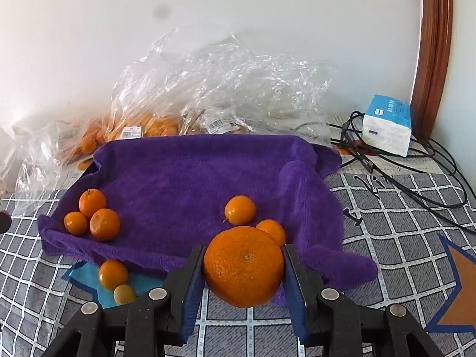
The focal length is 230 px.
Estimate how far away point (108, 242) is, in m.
0.244
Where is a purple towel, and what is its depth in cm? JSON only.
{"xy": [194, 175], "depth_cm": 32.4}
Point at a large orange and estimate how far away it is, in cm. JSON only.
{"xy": [244, 266], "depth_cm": 9.5}
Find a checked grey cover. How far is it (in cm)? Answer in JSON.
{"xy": [401, 255], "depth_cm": 20.5}
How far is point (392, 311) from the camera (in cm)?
6.2
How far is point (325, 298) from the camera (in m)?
0.074
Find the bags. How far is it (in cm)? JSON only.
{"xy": [224, 85], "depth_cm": 38.3}
